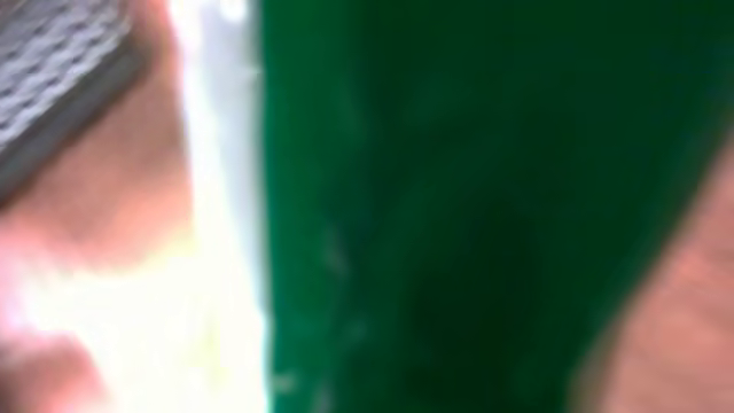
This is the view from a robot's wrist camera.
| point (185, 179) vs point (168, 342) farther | point (185, 179) |
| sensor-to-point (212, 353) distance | 0.336m |
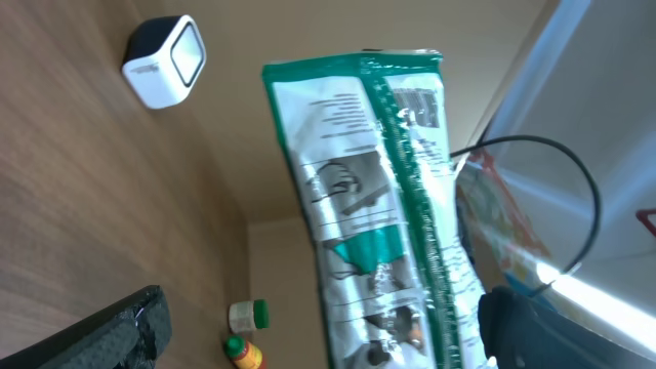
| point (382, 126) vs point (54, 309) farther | point (54, 309) |
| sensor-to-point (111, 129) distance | 0.405m |
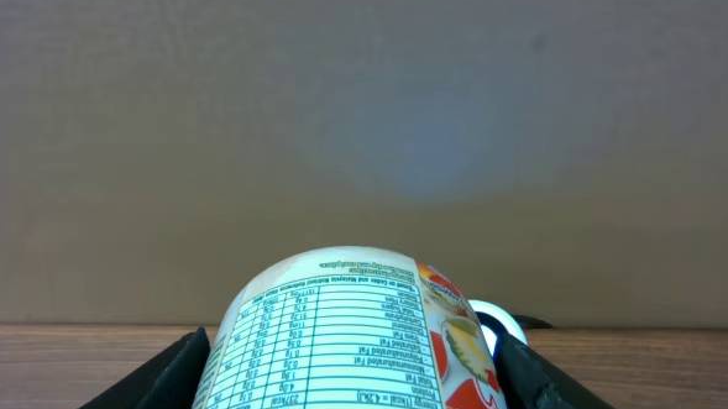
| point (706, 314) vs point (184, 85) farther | point (706, 314) |
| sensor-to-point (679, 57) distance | 0.176m |
